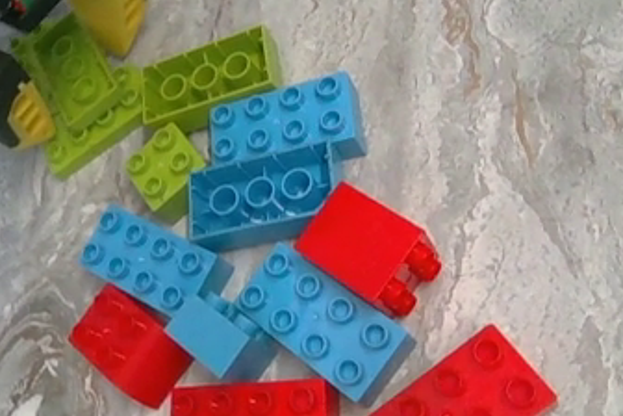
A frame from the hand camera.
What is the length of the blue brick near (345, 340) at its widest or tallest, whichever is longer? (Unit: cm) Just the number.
6.5
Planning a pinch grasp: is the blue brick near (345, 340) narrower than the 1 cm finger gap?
no
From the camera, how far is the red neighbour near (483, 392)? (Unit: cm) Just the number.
24.1
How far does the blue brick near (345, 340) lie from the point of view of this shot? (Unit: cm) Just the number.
26.6
